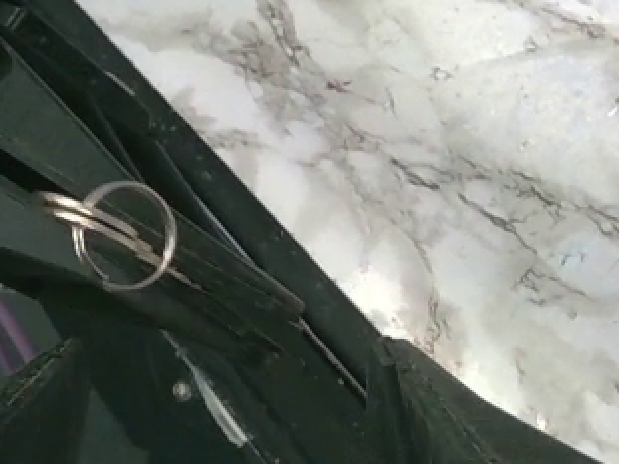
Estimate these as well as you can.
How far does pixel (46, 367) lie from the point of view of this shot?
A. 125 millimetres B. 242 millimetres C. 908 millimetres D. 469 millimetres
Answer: A.
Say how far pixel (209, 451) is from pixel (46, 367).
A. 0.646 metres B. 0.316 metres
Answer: B.
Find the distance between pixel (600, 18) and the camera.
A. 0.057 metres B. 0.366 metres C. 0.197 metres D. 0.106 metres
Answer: B.
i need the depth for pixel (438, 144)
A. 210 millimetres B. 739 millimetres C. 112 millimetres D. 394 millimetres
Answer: D.
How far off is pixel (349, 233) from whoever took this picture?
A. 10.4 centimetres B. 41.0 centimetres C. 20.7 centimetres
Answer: B.
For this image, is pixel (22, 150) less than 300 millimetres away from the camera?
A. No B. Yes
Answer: B.
